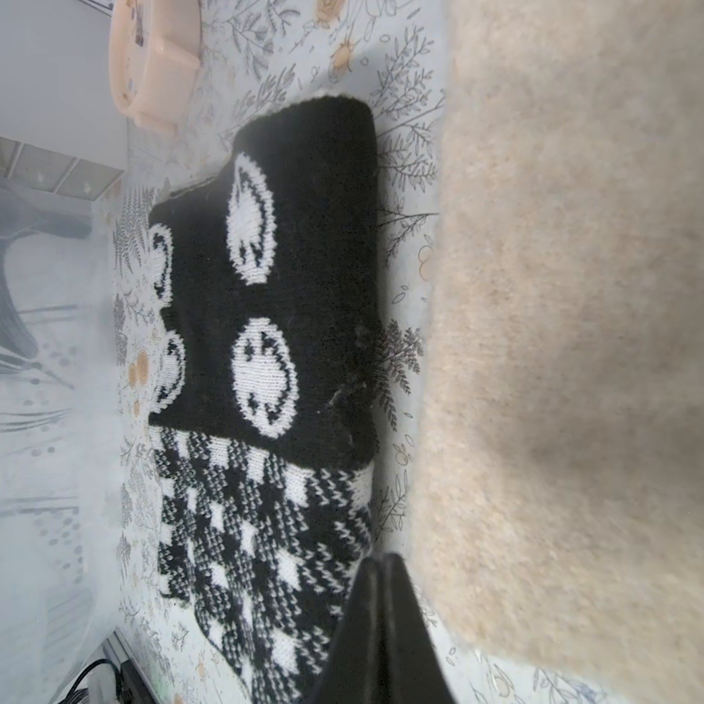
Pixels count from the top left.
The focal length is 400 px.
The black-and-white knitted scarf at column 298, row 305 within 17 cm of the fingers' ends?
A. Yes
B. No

A. Yes

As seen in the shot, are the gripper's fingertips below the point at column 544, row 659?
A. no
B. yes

A. no

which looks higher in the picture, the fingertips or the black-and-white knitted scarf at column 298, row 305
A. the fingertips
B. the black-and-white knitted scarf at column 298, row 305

B. the black-and-white knitted scarf at column 298, row 305

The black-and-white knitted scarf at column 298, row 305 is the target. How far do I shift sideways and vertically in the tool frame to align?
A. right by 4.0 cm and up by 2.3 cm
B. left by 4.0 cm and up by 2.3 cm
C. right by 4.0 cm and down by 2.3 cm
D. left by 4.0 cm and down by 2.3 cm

B. left by 4.0 cm and up by 2.3 cm

